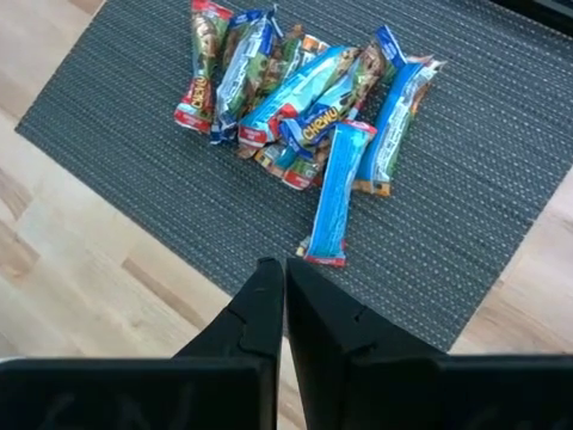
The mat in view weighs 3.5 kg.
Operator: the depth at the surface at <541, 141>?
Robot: Estimated at 347 mm.
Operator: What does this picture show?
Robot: A dark gripper is above a pile of wrapped snack bars on a dark grey woven mat, which lies on a light wood surface.
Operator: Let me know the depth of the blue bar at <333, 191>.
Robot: 327 mm, roughly.
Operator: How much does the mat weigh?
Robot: 3.5 kg
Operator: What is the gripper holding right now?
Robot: It does not appear to be holding anything.
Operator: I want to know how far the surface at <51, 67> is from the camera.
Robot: It's 417 mm away.
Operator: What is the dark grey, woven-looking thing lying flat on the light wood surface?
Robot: A mat
